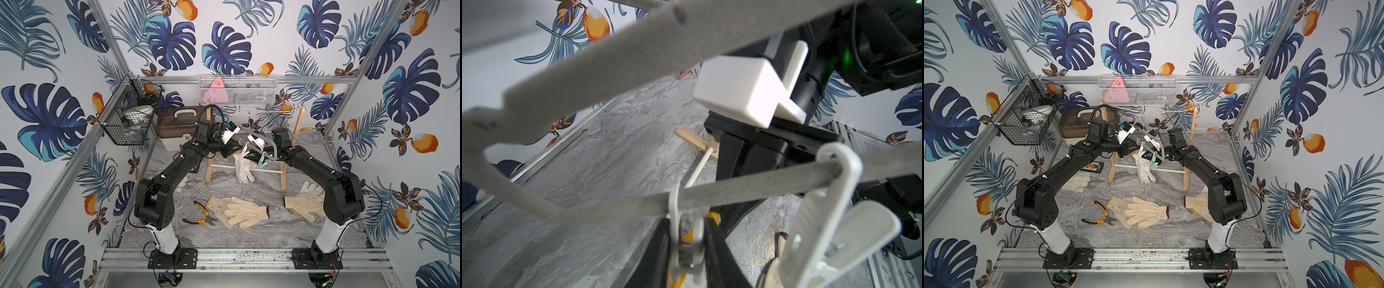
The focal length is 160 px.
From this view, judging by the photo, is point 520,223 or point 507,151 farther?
point 507,151

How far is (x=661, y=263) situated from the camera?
64 millimetres

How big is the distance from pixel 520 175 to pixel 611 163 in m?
0.18

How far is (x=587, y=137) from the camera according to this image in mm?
416

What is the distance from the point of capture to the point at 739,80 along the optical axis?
0.07 metres

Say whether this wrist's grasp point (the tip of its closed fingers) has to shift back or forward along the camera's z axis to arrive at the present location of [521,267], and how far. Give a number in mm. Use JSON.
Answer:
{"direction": "forward", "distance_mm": 159}

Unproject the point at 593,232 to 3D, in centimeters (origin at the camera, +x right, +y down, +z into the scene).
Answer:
(-17.4, 16.7, 29.5)

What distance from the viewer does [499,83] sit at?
275 millimetres

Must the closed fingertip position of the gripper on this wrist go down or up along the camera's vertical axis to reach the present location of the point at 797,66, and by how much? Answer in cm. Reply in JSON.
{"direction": "up", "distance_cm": 8.6}

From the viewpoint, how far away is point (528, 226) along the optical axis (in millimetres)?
286

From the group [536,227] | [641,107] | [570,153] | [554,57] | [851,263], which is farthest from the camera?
[641,107]

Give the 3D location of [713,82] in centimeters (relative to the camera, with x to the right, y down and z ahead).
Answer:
(1.2, -2.4, 7.6)

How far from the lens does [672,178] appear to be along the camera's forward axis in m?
0.38

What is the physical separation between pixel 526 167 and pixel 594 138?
144mm

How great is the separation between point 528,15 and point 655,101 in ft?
1.06

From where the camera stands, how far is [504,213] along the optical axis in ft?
0.96

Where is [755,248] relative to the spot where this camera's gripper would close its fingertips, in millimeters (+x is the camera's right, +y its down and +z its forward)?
(134, 158, 226)

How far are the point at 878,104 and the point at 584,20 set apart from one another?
3.017 ft

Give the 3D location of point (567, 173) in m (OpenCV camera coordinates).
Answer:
(-0.265, 0.078, 0.353)

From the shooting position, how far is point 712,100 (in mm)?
76

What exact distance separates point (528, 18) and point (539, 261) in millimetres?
384

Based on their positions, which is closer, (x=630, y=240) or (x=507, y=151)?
(x=630, y=240)

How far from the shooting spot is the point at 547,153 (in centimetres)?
37.7

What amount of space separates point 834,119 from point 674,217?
811mm

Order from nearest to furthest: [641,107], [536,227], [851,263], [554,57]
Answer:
1. [851,263]
2. [536,227]
3. [554,57]
4. [641,107]

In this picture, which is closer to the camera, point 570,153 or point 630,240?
point 630,240

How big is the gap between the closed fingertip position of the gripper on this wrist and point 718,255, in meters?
0.03
